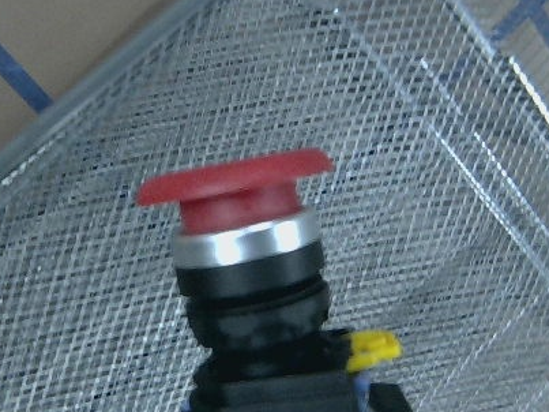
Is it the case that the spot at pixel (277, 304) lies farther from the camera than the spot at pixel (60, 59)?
No

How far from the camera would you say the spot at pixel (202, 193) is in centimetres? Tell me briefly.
The depth of the spot at pixel (202, 193) is 15.8 centimetres.

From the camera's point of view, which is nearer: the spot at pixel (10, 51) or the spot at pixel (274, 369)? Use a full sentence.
When the spot at pixel (10, 51) and the spot at pixel (274, 369) are compared by distance to the camera, the closer is the spot at pixel (274, 369).

